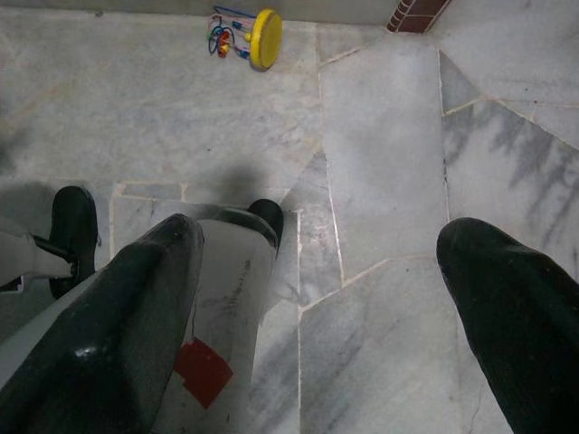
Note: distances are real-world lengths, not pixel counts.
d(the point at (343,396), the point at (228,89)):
22.0 in
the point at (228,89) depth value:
24.6 in
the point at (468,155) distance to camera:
25.2 in
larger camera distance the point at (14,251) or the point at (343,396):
the point at (343,396)
